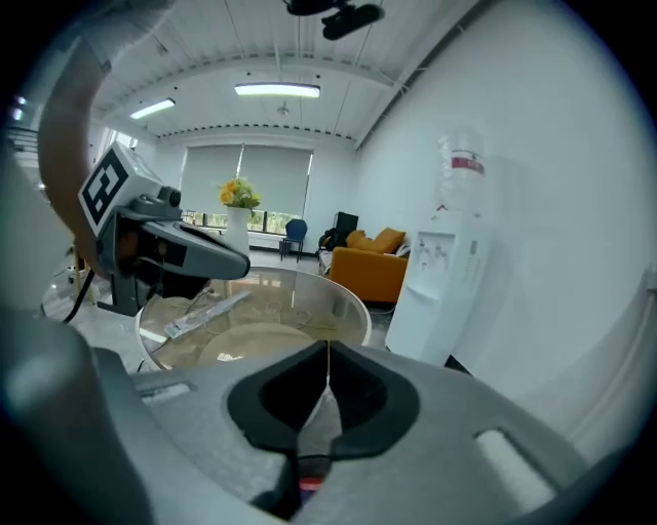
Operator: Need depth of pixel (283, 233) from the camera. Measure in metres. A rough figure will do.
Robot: The distance between the camera and pixel (283, 233) comes out to 3.9m.
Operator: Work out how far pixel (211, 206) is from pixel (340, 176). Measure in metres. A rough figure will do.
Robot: The direct distance between pixel (211, 206) and pixel (340, 176) works out to 3.3m.
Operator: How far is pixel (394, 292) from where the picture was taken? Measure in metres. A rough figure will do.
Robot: Looking through the camera, pixel (394, 292) is about 1.3m away.
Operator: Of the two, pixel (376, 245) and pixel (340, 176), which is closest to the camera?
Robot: Comparing pixel (376, 245) and pixel (340, 176), the smaller distance from the camera belongs to pixel (376, 245).
